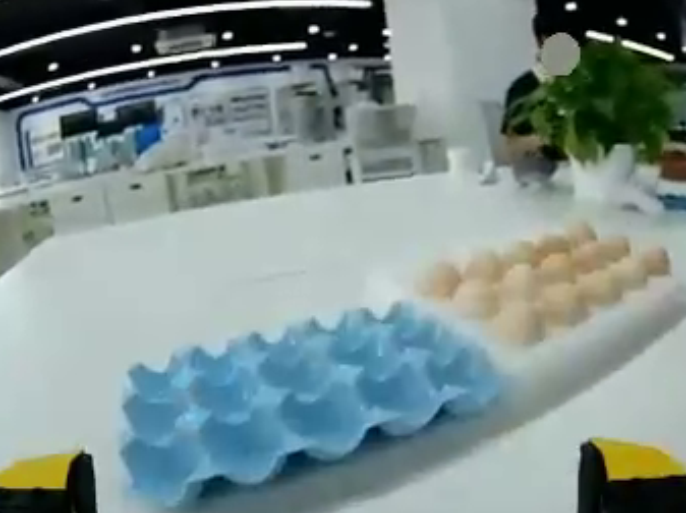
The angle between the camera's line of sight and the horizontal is 18°.
